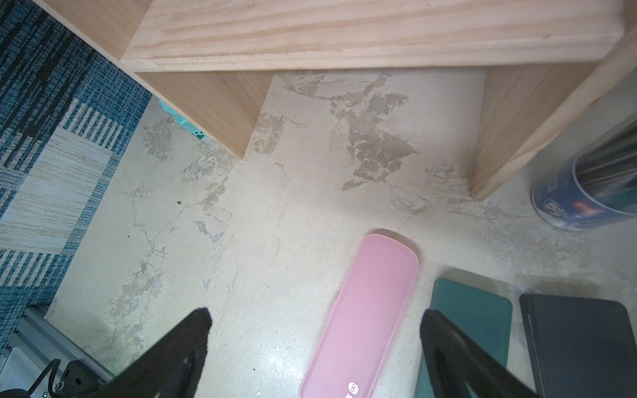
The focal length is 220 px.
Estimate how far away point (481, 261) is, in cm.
26.6
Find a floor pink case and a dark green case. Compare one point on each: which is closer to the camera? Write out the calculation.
Floor pink case: at (368, 308), depth ≈ 28.7 cm
Dark green case: at (478, 310), depth ≈ 23.8 cm
Comparison: 23.8 < 28.7
Answer: dark green case
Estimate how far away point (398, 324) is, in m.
0.272
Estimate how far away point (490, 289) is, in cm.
25.6
